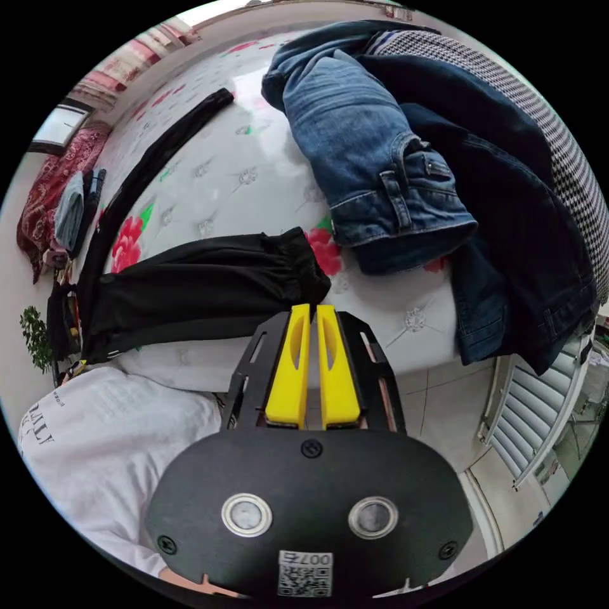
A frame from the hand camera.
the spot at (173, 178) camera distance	0.284 metres
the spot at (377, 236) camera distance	0.159 metres
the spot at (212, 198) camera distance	0.271 metres
